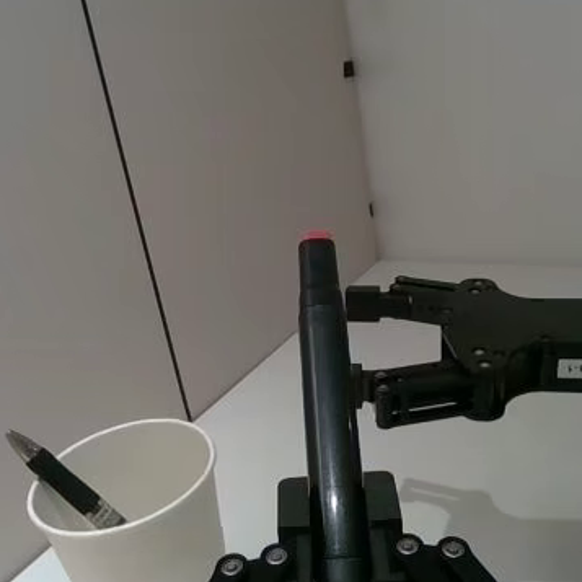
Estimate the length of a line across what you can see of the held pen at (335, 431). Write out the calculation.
Actual size ≈ 1.3 cm
Edge pixels: (305, 434), (356, 430)
Size in pixels = √((356 − 305)² + (434 − 430)²) = 51 px
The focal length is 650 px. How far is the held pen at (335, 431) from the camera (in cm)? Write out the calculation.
Distance from the camera = focal length × actual size / size in pixels = 650 × 1.3 / 51 = 16.6 cm
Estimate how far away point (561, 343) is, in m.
0.272
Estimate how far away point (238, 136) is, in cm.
59.9
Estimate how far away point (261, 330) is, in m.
0.650
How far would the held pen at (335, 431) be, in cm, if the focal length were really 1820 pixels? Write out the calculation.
Distance from the camera = focal length × actual size / size in pixels = 1820 × 1.3 / 51 = 46.4 cm
